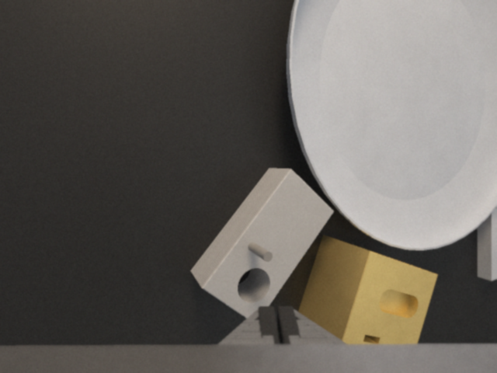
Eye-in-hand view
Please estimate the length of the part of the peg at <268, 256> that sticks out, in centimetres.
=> 2 centimeters
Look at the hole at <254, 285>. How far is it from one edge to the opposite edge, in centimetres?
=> 2 centimeters
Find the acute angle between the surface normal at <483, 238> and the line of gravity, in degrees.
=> 90°
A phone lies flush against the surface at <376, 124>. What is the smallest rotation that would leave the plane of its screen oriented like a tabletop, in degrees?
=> 0°
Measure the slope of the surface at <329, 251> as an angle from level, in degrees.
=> 90°
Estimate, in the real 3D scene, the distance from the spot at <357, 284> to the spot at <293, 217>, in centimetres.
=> 6 centimeters
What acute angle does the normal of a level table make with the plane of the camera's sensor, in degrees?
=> 67°
